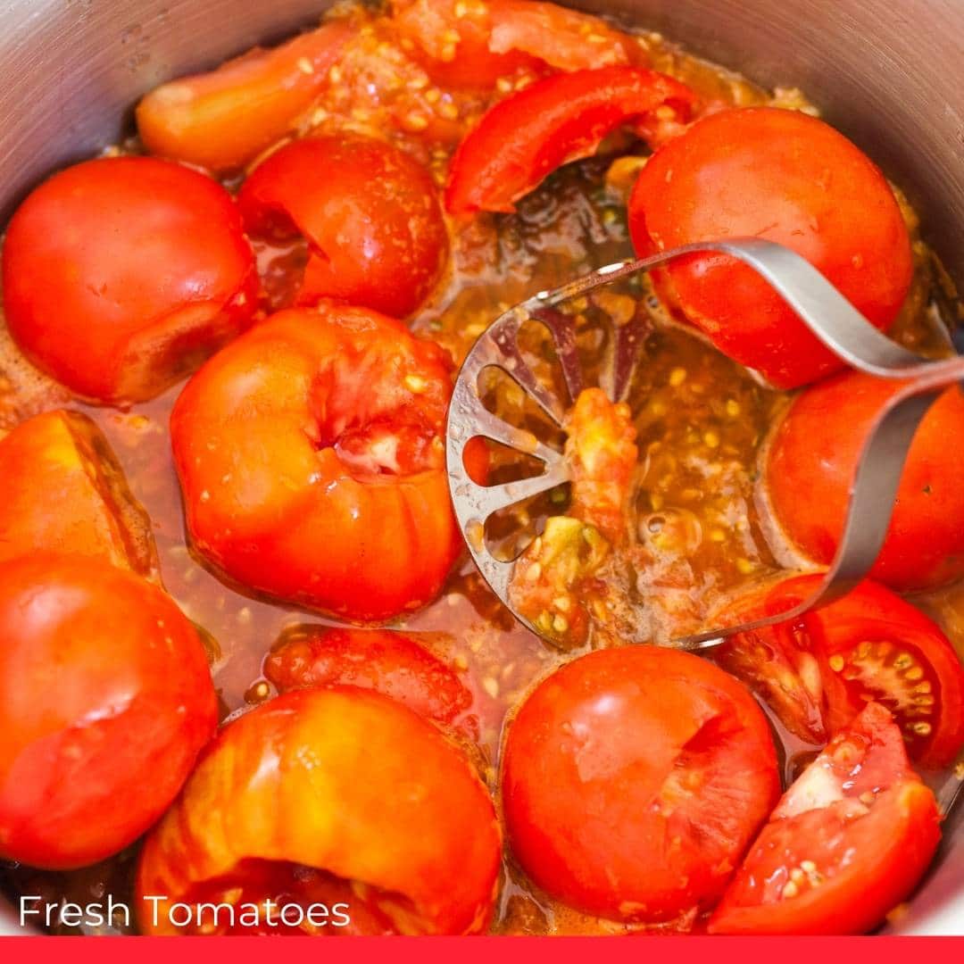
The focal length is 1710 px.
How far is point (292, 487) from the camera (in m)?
0.385
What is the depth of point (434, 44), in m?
0.436
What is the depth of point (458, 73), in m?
0.443
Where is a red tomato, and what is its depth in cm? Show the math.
Location: (334, 817)
Opposite edges: (169, 810), (495, 826)
Apparent size = sqrt((495 - 169)^2 + (826 - 810)^2) = 326 px
Real size: about 6.9 cm
Distance = focal length * real size / apparent size = 1710 * 6.9 / 326 = 36.2 cm
